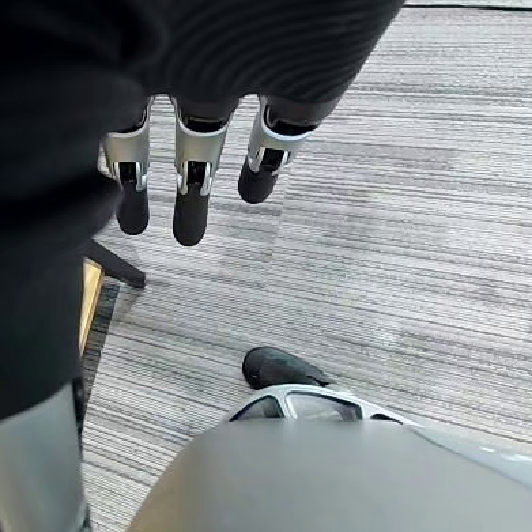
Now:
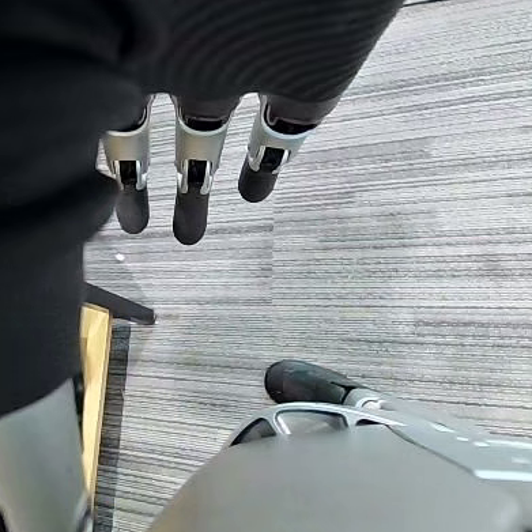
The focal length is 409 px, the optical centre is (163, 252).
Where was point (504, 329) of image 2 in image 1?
[485, 354]
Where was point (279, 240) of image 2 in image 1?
[284, 226]
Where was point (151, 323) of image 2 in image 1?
[141, 286]
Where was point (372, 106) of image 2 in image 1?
[405, 106]
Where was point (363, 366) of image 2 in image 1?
[341, 365]
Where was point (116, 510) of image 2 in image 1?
hidden
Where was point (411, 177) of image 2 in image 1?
[430, 187]
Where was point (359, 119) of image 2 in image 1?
[390, 117]
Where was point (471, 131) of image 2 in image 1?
[499, 152]
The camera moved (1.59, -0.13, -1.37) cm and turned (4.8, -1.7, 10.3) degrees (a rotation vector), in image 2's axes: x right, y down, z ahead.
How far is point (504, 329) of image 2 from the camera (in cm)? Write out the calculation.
In image 1: (485, 354)
Lens distortion: small
Corrected for the turn = (485, 354) rotated by (-4.8, 1.7, -10.3) degrees = (528, 330)
Disparity in x = 528 − 504 = 24 px
Pixels from centre = 528 − 163 = 365 px
Depth = (focal length × move right − pixels from centre × move ahead) / disparity = (409 × 1.59 − 365 × (-1.37)) / 24 = (650.31 − (-500.05)) / 24 = 1150.36 / 24 = 47.9 cm
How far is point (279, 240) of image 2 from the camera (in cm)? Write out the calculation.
In image 1: (284, 226)
Lens distortion: small
Corrected for the turn = (284, 226) rotated by (-4.8, 1.7, -10.3) degrees = (293, 238)
Disparity in x = 293 − 279 = 14 px
Pixels from centre = 293 − 163 = 130 px
Depth = (focal length × move right − pixels from centre × move ahead) / disparity = (409 × 1.59 − 130 × (-1.37)) / 14 = (650.31 − (-178.1)) / 14 = 828.41 / 14 = 59.2 cm
